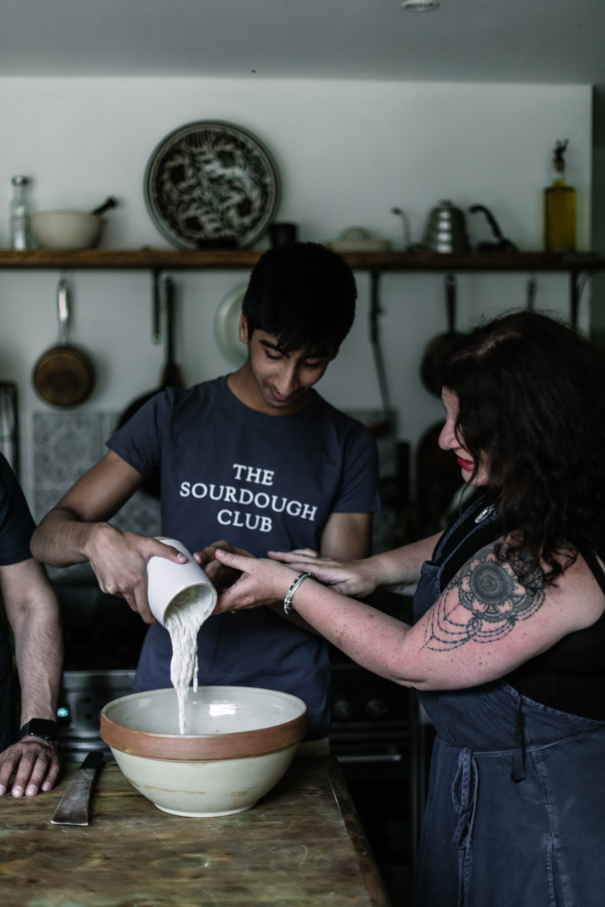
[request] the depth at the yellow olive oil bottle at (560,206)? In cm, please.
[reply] Roughly 364.8 centimeters from the viewpoint.
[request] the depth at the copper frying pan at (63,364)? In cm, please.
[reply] Roughly 356.2 centimeters from the viewpoint.
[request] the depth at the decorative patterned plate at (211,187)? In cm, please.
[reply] Roughly 359.7 centimeters from the viewpoint.
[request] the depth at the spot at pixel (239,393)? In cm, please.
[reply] Roughly 260.7 centimeters from the viewpoint.
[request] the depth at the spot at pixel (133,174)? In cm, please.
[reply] Roughly 358.2 centimeters from the viewpoint.
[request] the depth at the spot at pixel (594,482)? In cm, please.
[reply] Roughly 218.4 centimeters from the viewpoint.
